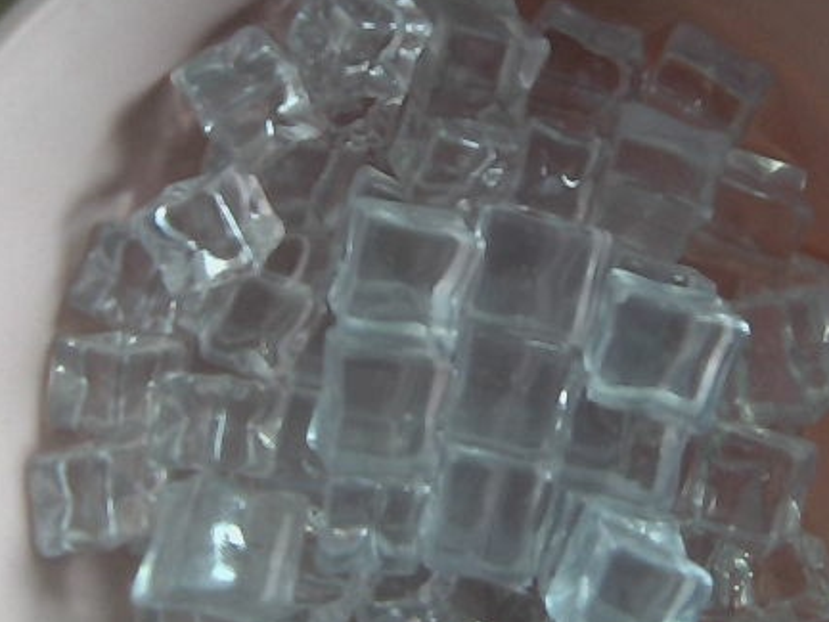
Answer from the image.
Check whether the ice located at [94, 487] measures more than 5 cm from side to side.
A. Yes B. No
B
